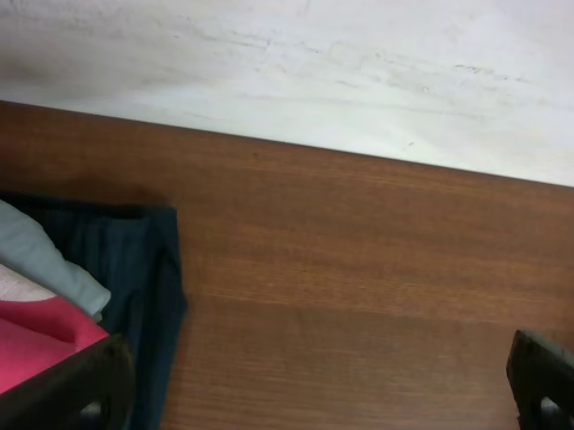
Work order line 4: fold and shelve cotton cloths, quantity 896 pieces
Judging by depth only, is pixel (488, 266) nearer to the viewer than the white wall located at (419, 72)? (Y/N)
N.
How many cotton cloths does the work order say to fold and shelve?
The work order calls for 896 pieces.
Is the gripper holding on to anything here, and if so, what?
Nothing visible between its fingers
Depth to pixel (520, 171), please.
I'd say 36.6 centimetres.
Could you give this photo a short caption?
Colourful fabric on a brown wooden surface
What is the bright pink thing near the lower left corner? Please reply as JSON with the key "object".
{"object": "piece of pink fabric"}
